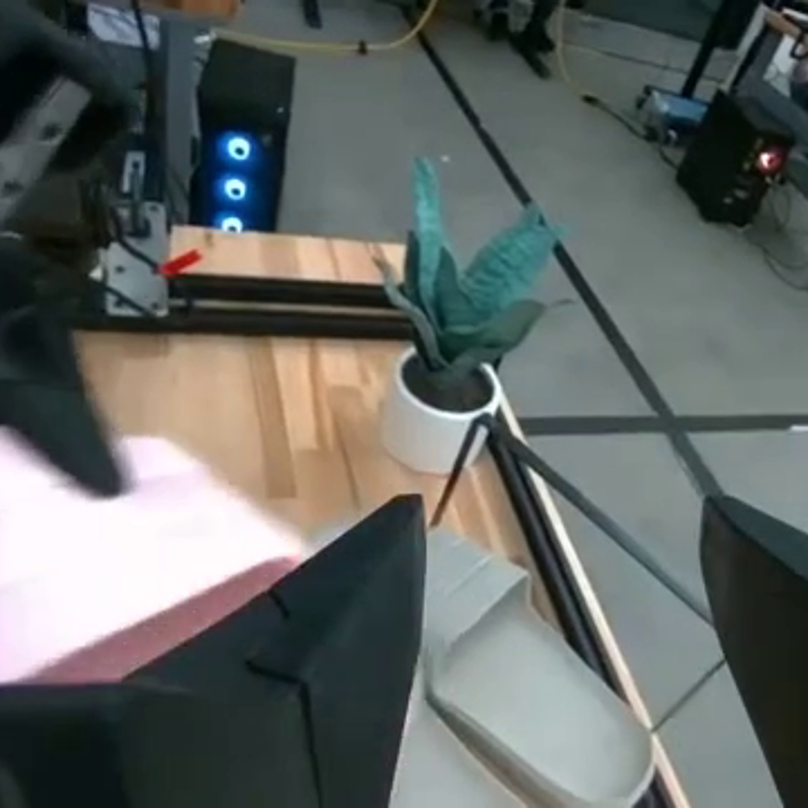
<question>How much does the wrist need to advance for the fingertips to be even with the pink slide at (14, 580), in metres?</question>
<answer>~0.043 m</answer>
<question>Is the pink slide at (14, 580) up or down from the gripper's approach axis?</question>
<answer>Down</answer>
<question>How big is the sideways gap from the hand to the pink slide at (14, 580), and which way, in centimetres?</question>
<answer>Left by 12.3 cm</answer>
